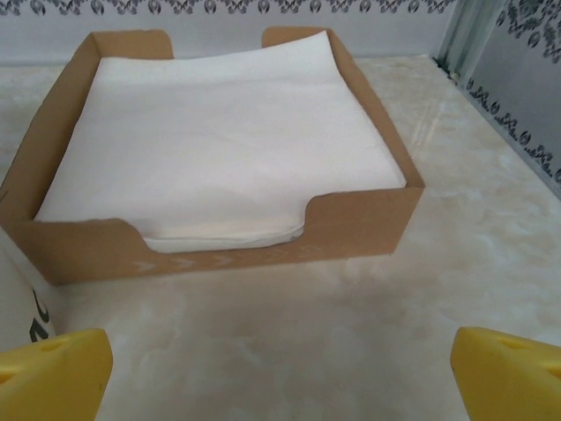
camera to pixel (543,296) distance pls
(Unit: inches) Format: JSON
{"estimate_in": 7.9}
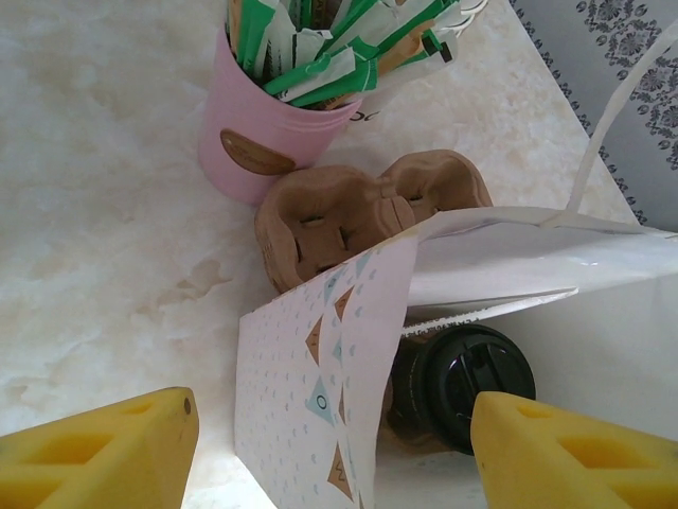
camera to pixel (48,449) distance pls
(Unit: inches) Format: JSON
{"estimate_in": 2.7}
